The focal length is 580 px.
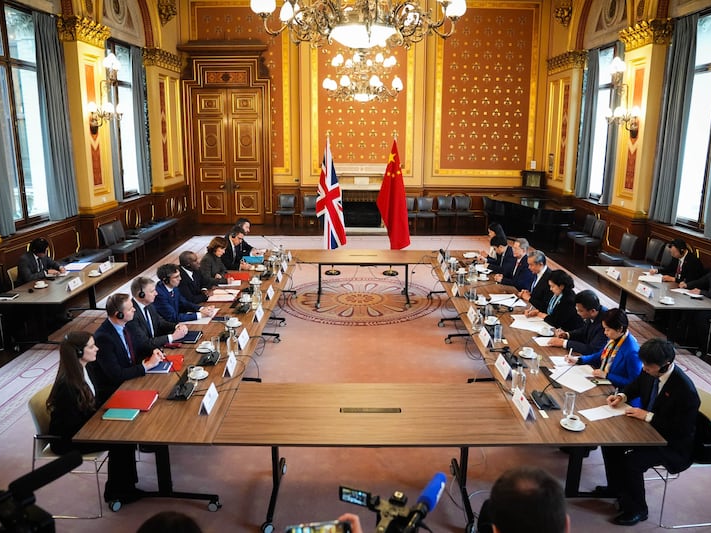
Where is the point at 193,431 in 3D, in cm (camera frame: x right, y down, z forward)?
(-95, 97, 341)

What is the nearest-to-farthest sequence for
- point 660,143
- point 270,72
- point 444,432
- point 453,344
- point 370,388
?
point 444,432 < point 370,388 < point 453,344 < point 660,143 < point 270,72

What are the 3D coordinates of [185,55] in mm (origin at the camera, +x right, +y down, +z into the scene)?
(-3872, -4810, 13291)

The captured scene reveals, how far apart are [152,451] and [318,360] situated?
92.5 inches

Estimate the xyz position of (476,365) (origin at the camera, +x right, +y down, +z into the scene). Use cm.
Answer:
(131, 107, 623)

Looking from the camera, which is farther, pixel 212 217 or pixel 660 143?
pixel 212 217

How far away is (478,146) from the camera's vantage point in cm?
1360

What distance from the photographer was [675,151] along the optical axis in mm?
8461

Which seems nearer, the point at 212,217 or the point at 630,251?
the point at 630,251

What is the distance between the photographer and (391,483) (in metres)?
4.09

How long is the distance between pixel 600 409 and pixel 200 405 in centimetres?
256

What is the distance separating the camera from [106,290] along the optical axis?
28.7 feet

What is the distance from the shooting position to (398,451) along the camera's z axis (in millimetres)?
4482

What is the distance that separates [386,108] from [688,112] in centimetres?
665

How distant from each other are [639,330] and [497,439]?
472 centimetres

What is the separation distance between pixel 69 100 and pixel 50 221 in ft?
6.17

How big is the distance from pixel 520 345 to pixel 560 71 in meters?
9.55

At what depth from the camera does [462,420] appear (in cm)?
357

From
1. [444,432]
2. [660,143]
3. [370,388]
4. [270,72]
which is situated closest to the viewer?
[444,432]

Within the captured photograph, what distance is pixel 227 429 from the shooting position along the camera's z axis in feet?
11.3

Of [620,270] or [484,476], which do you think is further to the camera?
[620,270]

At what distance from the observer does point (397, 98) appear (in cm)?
1326

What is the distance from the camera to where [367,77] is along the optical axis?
1130 cm
